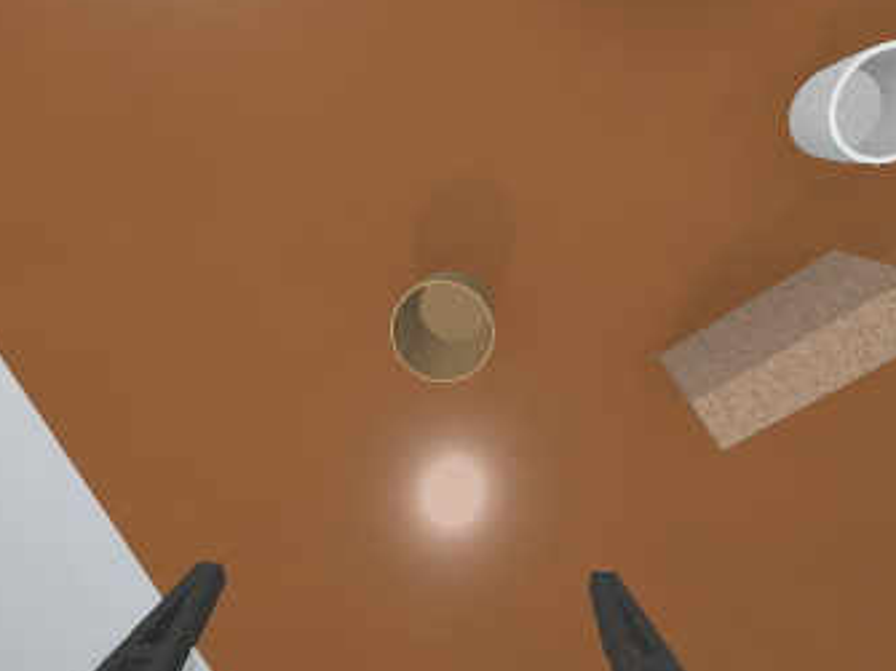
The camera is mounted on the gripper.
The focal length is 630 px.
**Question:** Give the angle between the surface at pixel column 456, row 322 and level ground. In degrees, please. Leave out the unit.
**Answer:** 0

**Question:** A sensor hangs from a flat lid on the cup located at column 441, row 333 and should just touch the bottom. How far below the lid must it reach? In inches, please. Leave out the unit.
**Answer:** 2.1

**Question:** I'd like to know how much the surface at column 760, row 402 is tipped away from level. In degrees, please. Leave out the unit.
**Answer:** 0

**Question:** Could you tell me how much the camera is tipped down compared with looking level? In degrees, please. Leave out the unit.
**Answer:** 74

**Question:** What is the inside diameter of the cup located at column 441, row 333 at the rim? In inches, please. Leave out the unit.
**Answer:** 1.8

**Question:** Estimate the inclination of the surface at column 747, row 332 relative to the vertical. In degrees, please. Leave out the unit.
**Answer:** 0

